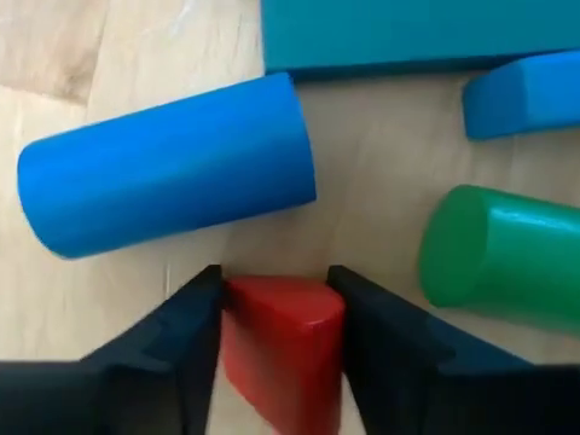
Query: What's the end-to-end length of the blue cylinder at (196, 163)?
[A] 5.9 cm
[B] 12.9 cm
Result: A
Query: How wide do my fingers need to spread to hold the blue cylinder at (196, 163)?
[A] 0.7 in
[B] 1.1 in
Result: B
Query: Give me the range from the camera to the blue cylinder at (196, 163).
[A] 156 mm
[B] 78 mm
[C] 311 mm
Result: B
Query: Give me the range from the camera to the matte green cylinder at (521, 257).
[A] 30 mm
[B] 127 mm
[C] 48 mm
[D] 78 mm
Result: D
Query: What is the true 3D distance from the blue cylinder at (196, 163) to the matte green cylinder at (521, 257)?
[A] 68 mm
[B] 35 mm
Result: A
